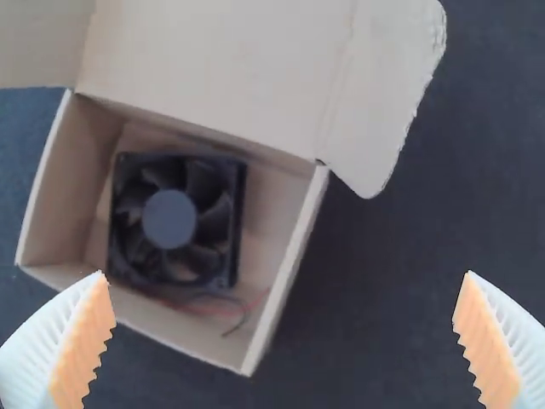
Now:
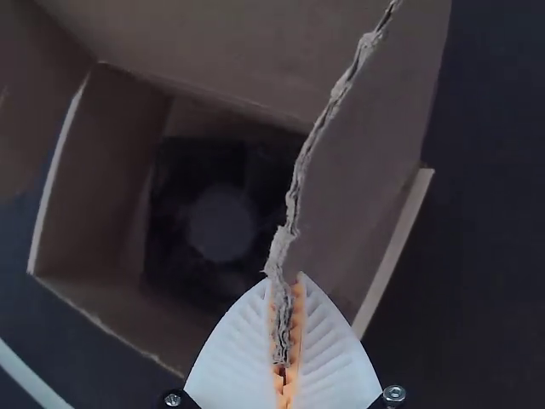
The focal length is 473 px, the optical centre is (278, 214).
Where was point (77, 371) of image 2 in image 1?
hidden
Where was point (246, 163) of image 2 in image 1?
[188, 169]
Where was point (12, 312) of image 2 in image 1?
out of view
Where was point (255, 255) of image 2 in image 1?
[196, 243]
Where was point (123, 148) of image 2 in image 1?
[89, 161]
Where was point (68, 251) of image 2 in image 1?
[45, 244]
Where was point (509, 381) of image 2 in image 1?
[419, 341]
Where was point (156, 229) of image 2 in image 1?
[114, 227]
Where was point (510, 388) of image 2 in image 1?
[421, 347]
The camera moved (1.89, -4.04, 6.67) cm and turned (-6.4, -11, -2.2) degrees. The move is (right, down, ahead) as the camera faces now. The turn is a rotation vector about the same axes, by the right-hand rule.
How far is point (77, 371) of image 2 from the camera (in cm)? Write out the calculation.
Match in image 1: hidden, so can't triangulate
Depth by eye ≈ 34.6 cm
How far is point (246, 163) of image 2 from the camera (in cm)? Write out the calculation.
Match in image 1: (188, 169)
Lens distortion: small
Corrected for the turn = (188, 169) rotated by (6.4, 11, 2.2) degrees = (282, 114)
Parallax in y = 114 − 163 = -49 px
Pixels from centre = 114 − 214 = -100 px
Depth = (focal length × move down − pixels from centre × move ahead) / parallax = (473 × (-4.04) − (-100) × 6.67) / (-49) = (-1910.92 − (-667)) / (-49) = -1243.92 / (-49) = 25.4 cm
